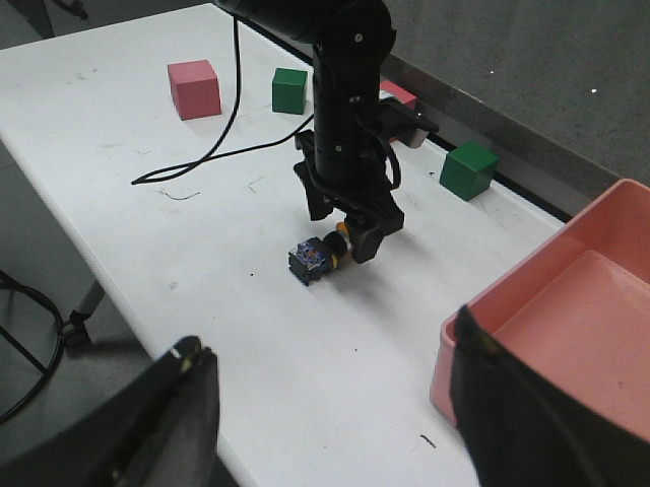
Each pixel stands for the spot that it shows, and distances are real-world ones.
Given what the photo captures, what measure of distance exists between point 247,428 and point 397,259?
0.814 feet

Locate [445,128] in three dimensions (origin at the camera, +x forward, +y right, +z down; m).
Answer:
(0.710, 0.175, -0.147)

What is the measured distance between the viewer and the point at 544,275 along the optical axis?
508mm

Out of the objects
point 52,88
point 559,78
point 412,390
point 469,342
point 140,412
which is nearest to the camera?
point 140,412

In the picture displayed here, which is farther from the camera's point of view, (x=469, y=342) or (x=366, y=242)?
(x=366, y=242)

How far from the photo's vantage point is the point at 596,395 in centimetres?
45.2

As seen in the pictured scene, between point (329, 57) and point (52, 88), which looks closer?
point (329, 57)

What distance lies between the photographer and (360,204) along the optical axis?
0.445 m

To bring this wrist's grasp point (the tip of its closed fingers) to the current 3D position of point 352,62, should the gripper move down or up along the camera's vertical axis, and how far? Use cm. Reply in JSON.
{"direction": "up", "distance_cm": 15.8}

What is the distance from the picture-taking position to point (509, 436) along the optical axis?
0.084 meters

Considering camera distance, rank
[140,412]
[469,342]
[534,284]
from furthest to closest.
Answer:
[534,284] → [469,342] → [140,412]

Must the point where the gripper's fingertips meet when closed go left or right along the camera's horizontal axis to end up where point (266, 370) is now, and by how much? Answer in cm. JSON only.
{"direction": "left", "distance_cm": 5.3}

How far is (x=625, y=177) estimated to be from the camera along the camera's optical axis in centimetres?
54.1

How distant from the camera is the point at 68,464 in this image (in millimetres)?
66

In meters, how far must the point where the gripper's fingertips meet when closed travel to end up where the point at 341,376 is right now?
0.356

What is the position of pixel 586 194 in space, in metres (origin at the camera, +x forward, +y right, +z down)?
(0.582, 0.306, -0.043)

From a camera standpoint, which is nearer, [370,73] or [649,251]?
[370,73]

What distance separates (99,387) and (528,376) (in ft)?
4.283

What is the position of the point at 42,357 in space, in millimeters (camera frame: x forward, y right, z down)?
(1256, -696, 314)

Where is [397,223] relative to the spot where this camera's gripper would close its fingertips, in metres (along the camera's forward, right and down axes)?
(0.326, 0.064, -0.039)

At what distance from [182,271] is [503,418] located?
47.9 centimetres

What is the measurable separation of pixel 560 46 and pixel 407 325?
44.7cm

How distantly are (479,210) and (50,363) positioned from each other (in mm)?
1100

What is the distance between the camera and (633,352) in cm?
48.5

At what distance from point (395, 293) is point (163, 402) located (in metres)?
0.459

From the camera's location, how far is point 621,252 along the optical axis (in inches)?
21.96

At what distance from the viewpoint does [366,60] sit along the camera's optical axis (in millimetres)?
373
